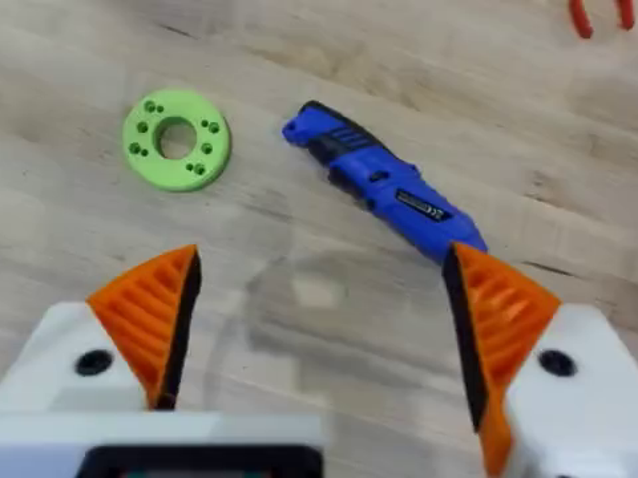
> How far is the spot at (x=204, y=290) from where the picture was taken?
42.8cm
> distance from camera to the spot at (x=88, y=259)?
42.2cm
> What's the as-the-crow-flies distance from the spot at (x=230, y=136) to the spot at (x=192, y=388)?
22.6cm
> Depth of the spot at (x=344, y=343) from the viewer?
43.5cm
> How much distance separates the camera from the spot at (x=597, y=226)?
45.8cm
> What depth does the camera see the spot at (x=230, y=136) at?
43.5cm
